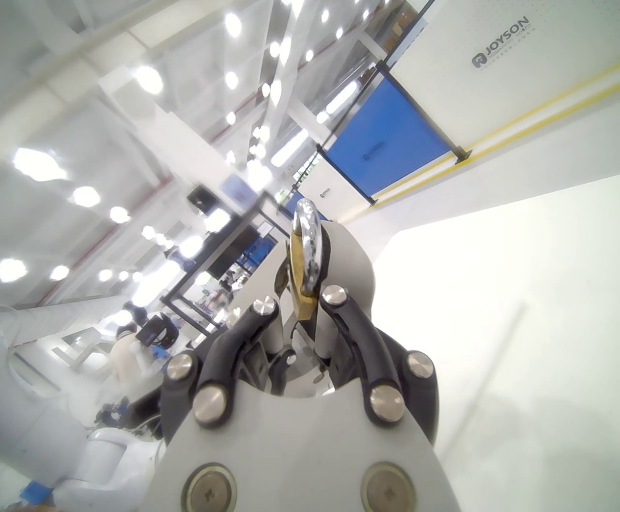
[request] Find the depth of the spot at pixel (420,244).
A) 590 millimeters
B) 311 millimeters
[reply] A) 590 millimeters
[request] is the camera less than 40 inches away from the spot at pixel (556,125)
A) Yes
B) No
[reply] B) No
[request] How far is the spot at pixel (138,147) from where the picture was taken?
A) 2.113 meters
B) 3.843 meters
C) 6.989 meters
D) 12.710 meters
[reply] B) 3.843 meters
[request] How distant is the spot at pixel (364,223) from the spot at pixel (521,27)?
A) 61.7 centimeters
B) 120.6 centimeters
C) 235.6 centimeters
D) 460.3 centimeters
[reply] C) 235.6 centimeters
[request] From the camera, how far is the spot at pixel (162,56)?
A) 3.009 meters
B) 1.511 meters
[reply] A) 3.009 meters
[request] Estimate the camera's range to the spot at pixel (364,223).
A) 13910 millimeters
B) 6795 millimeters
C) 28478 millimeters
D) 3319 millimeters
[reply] D) 3319 millimeters
